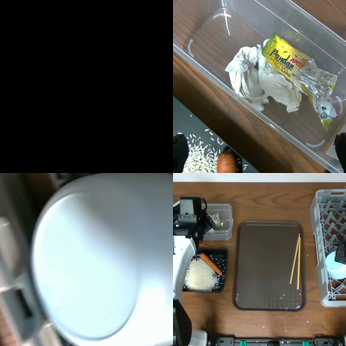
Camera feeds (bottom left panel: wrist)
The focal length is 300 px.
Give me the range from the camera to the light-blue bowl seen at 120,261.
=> Roughly 5.9in
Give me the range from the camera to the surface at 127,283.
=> Roughly 5.8in
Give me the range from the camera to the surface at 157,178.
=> Roughly 6.4in
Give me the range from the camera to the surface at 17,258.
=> Roughly 7.4in
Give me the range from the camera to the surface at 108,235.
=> Roughly 5.9in
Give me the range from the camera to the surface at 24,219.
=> Roughly 8.8in
